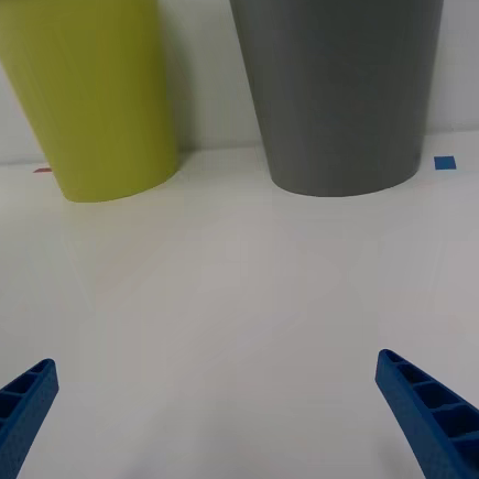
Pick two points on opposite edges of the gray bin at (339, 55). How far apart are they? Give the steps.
True span ~ 17.2 cm
Edge pixels: (239, 42), (437, 42)
Span in pixels = 437 - 239 = 198 px
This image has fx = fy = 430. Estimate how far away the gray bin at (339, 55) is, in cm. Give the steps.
Depth = focal length * true span / span in pixels = 430 * 17.2 / 198 = 37.4 cm
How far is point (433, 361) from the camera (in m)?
0.22
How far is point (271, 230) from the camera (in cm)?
37.7
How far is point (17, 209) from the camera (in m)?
0.55
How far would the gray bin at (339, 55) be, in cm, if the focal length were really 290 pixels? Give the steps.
Depth = focal length * true span / span in pixels = 290 * 17.2 / 198 = 25.2 cm
